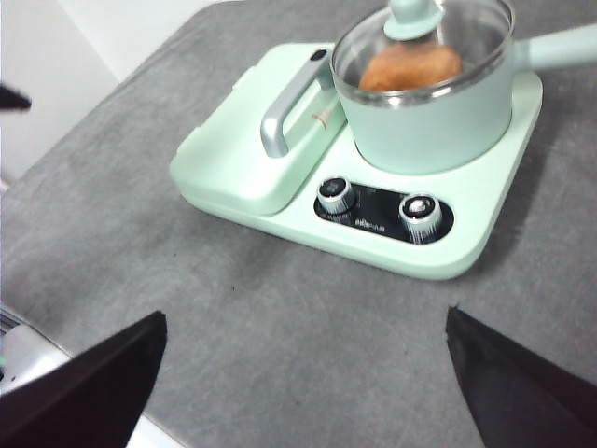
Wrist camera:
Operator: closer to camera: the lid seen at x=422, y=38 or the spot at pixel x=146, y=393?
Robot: the spot at pixel x=146, y=393
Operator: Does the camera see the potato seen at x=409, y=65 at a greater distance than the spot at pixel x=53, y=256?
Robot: no
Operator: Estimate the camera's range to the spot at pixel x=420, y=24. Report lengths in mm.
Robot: roughly 347 mm
